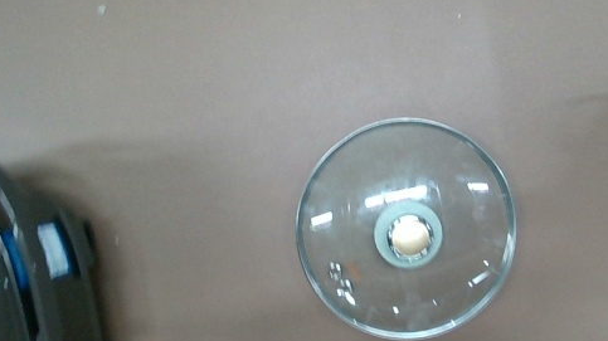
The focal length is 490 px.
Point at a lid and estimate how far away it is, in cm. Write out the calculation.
Pixel: (405, 223)
Endpoints: (406, 120), (406, 339)
Size in the image = 339 − 120 = 219 px
Real size ≈ 24.0 cm
Distance from the camera = focal length × real size ÷ size in the image = 490 × 24.0 ÷ 219 = 53.7 cm
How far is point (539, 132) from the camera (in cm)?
53.2
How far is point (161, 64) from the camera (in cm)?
52.1
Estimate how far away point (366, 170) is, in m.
0.530
